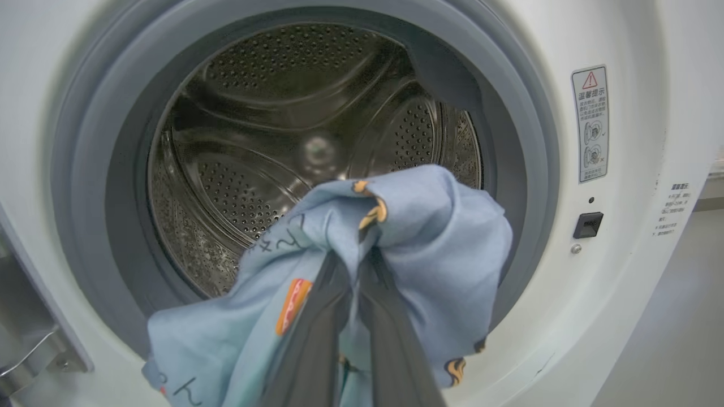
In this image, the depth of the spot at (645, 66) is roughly 171 millimetres.
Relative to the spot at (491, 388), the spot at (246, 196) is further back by 272 millimetres.
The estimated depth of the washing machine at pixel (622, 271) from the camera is 231 millimetres.
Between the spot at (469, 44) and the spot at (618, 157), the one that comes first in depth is the spot at (469, 44).
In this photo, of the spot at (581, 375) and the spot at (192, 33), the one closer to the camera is the spot at (192, 33).
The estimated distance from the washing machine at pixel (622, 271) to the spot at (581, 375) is 135 millimetres.
